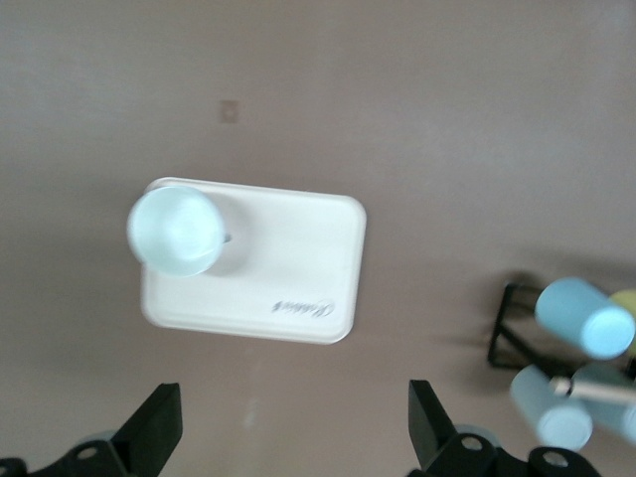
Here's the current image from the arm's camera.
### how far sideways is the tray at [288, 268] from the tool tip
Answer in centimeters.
I'd say 3.7cm to the left.

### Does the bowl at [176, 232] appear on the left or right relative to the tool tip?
Hmm, left.

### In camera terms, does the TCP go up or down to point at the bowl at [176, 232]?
Nudge it up.

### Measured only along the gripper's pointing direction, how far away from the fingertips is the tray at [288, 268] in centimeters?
About 39.6cm along the axis.

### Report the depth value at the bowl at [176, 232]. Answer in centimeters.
53.2cm, roughly.

